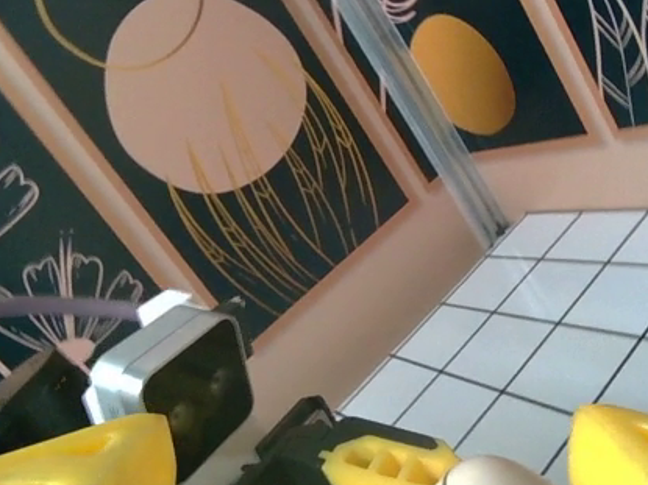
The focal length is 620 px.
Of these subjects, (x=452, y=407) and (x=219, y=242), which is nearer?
(x=452, y=407)

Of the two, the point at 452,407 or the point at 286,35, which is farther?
the point at 286,35

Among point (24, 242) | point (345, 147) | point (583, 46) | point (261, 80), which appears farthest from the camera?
point (345, 147)

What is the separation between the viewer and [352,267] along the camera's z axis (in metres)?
0.860

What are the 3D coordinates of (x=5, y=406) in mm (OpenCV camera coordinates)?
(-122, 63, 244)

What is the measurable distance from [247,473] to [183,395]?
0.049 metres

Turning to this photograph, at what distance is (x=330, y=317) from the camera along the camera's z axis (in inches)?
33.26

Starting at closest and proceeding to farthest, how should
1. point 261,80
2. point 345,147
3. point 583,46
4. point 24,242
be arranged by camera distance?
point 583,46
point 24,242
point 261,80
point 345,147

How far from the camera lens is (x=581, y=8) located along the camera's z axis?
2.007 feet

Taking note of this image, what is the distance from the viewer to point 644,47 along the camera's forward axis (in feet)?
1.931

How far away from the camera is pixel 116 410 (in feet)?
0.592

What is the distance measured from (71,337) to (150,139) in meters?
0.243

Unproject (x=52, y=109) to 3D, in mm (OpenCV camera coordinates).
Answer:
(-300, -147, 689)

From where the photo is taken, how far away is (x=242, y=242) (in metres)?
0.792

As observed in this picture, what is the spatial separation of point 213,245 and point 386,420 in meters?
0.296

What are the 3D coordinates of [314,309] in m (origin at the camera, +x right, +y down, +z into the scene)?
(-0.012, 0.089, 0.836)

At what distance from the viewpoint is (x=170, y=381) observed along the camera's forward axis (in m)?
0.182

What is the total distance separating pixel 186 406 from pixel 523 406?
1.525ft

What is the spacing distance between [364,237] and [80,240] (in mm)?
369

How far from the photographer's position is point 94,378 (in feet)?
0.597

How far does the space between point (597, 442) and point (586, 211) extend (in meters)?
0.788

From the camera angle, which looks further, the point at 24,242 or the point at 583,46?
the point at 24,242

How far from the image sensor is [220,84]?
77.5 centimetres
